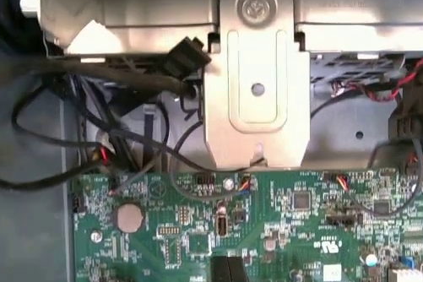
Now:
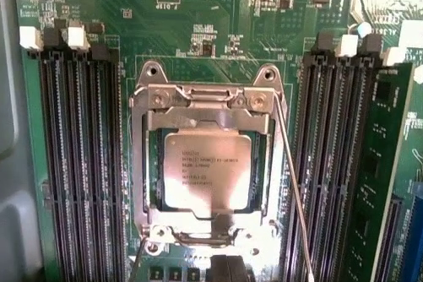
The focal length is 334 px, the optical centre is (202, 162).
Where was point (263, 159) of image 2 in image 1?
out of view
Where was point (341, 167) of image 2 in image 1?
out of view
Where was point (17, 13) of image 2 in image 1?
[75, 275]
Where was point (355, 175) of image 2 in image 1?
out of view
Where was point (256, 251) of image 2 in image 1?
out of view
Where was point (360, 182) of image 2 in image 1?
out of view
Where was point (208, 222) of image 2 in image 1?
out of view
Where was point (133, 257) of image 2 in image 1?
out of view
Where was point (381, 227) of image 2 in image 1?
out of view
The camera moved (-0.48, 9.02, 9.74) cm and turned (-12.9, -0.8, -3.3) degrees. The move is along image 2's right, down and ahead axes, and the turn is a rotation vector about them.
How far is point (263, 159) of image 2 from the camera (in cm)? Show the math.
In image 1: out of view, so can't triangulate
Depth by eye: about 16.6 cm
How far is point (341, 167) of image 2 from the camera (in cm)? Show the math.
In image 1: out of view, so can't triangulate
Depth by eye: about 16.7 cm
